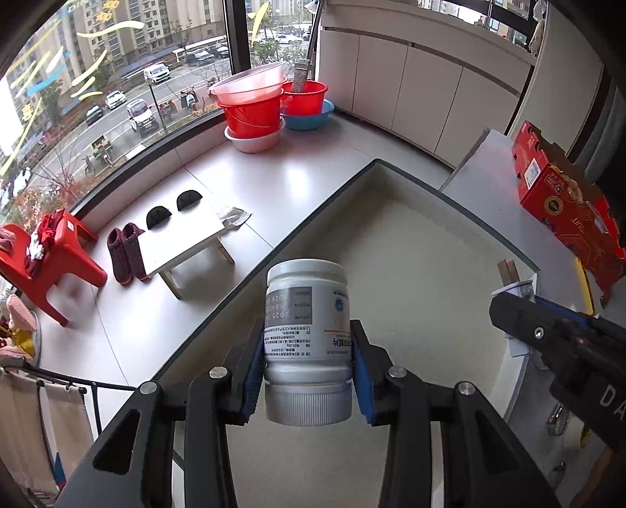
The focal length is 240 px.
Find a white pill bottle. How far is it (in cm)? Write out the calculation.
Location: (307, 307)
Opposite edges: (264, 343), (351, 341)
Size in the image = √((351 - 264)² + (343 - 341)²) = 87 px
True size ≈ 3.6 cm
Depth = focal length · true size / size in the image = 240 · 3.6 / 87 = 9.9 cm
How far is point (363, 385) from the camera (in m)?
0.080
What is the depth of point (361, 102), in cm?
115.9
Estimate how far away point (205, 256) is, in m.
0.830
